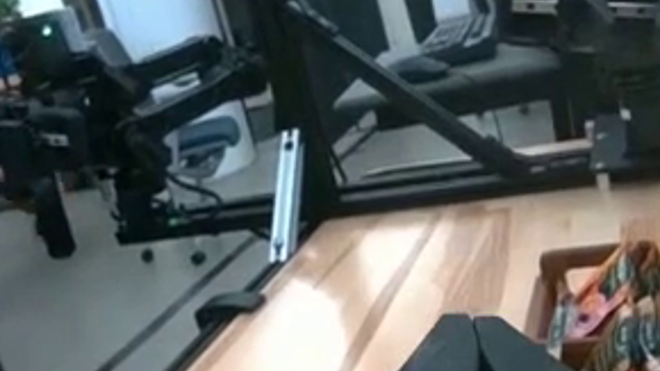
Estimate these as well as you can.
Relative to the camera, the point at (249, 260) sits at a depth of 76.9 cm.
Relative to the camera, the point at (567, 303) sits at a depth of 41.2 cm.
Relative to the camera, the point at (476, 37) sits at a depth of 124.0 cm.
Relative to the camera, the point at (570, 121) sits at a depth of 110.9 cm.
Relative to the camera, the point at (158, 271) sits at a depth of 347.4 cm.
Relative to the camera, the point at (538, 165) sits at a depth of 76.0 cm.
